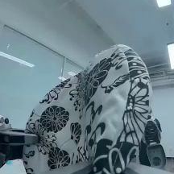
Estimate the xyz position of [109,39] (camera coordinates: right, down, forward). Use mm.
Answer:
(601, -1343, 3324)

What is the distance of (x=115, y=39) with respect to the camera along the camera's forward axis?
3222 mm

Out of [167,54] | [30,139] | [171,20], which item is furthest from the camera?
[167,54]

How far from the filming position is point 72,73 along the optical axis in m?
2.315

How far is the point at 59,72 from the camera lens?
2.115 meters

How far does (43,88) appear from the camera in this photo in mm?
1857

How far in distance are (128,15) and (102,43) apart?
0.984 meters

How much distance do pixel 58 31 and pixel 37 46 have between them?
59.9cm

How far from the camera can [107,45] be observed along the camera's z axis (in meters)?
3.359

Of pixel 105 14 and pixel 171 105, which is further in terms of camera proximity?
pixel 171 105

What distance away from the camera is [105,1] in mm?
2257

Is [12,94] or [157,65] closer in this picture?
[12,94]

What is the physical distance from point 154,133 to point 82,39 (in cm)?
240.4

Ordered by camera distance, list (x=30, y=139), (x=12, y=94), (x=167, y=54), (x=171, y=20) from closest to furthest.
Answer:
1. (x=30, y=139)
2. (x=12, y=94)
3. (x=171, y=20)
4. (x=167, y=54)

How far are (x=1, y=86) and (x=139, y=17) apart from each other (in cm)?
292.4

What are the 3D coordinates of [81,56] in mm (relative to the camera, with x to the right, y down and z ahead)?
(-134, -645, 2596)

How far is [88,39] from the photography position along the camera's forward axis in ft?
9.265

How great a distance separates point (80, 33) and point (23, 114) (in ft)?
6.644

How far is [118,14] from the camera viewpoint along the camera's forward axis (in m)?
2.509

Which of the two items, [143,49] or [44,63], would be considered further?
[143,49]

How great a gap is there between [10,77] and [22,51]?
0.431 metres

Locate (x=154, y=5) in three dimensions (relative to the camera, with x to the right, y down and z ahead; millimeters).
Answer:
(1305, -1721, 2042)

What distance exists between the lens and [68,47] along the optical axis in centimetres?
239.3
